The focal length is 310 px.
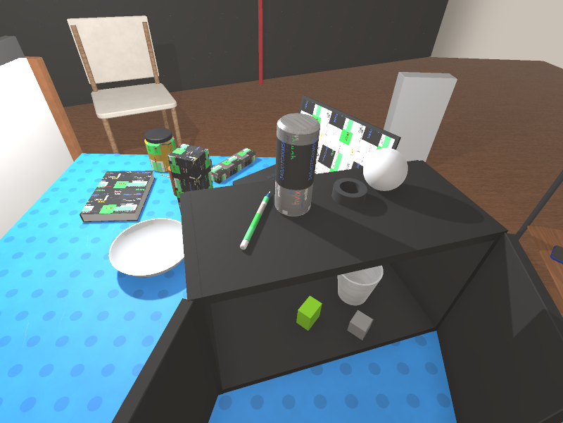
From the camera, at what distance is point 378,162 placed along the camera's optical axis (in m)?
0.458

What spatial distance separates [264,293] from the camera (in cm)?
64.1

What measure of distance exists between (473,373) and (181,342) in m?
0.426

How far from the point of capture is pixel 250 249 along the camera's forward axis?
39.1 cm

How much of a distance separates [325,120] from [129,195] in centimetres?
59.8

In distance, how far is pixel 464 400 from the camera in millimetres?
472

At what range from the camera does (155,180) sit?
965 mm

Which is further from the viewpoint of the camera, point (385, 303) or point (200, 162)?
point (200, 162)

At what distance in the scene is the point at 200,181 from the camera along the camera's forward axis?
753 mm

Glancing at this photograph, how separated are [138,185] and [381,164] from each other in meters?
0.713

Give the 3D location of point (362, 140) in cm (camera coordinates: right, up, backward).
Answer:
(22.0, 19.1, -83.5)

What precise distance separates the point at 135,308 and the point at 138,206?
313 millimetres

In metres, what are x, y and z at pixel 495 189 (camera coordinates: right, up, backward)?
(1.438, 0.145, -2.077)

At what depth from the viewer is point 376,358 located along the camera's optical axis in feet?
1.842

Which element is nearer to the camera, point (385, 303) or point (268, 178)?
point (385, 303)

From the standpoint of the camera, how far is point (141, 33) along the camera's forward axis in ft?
6.214
